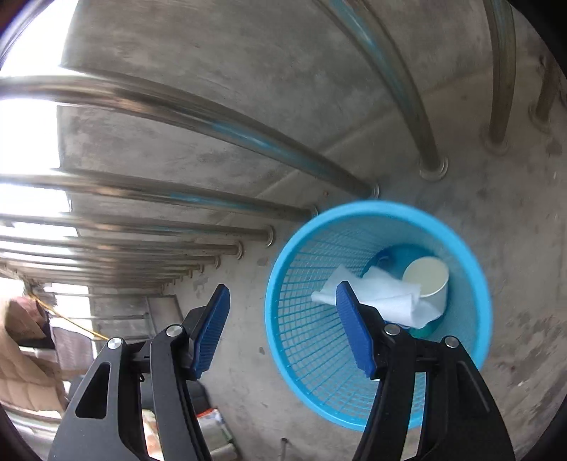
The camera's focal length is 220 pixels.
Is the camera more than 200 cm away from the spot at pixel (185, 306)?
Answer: no
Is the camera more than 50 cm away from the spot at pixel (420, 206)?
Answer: no
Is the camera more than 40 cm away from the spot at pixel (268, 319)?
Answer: no
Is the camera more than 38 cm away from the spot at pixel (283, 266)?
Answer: no
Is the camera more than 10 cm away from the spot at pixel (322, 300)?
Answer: yes
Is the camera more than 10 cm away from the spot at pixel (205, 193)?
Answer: yes
